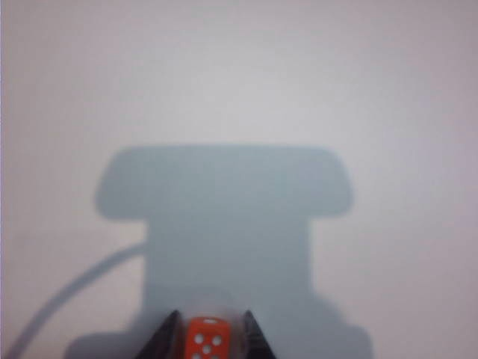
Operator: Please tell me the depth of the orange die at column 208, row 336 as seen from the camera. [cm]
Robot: approx. 9.7 centimetres
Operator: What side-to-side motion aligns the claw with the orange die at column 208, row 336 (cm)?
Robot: left 0.1 centimetres
